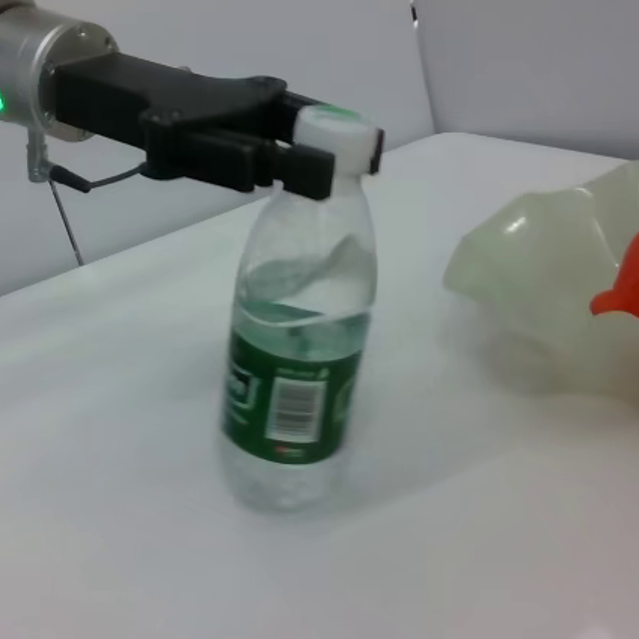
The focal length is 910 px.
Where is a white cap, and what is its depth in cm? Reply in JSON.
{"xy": [342, 133], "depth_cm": 35.6}
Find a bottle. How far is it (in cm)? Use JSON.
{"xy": [309, 262], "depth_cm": 37.0}
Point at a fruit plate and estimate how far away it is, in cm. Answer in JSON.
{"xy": [537, 262], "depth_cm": 53.3}
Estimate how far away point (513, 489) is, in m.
0.396
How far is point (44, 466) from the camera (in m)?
0.523
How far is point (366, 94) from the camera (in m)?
0.947
